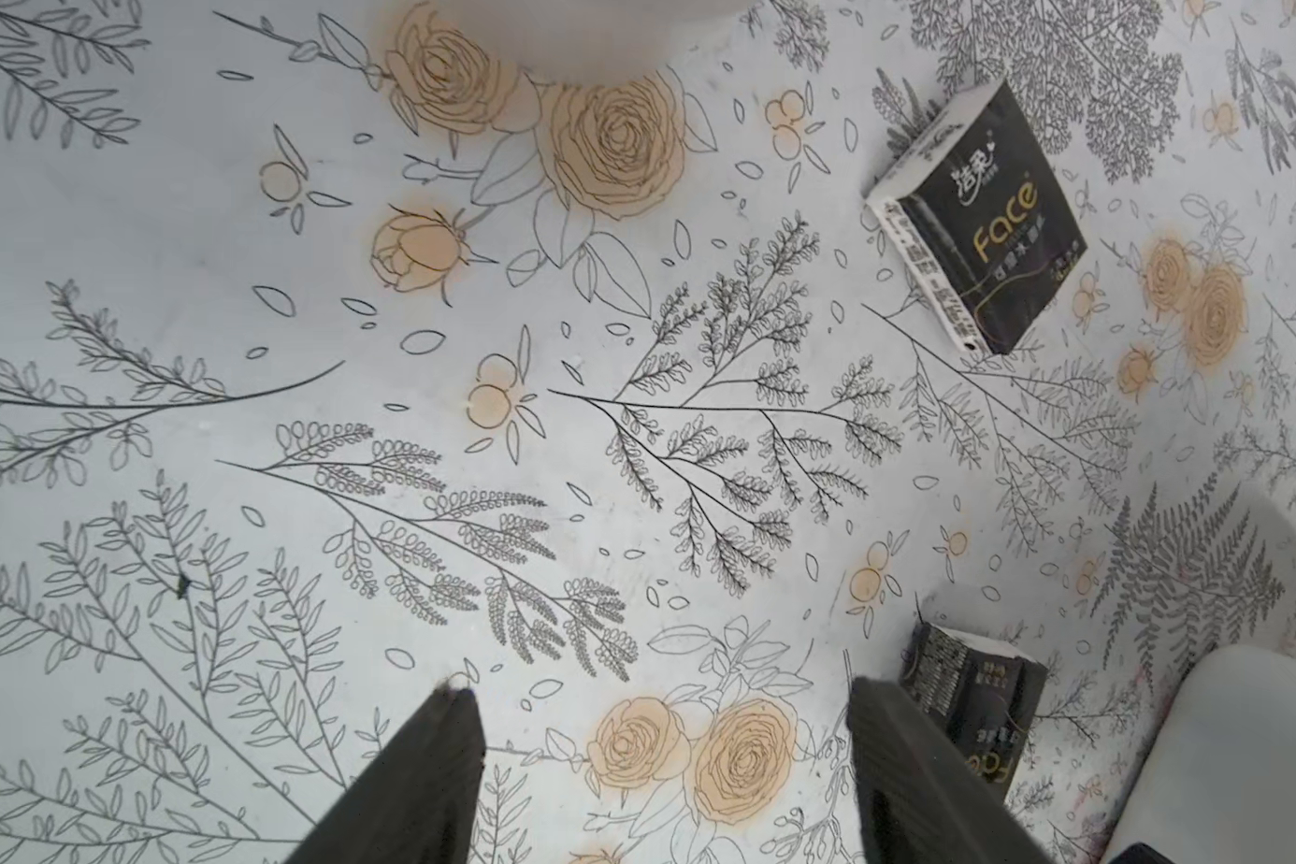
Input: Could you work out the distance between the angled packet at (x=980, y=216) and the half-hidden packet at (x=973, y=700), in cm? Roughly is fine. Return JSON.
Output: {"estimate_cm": 15}
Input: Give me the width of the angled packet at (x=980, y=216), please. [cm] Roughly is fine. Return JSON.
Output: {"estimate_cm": 5}
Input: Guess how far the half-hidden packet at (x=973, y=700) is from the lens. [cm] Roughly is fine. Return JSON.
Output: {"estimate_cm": 21}
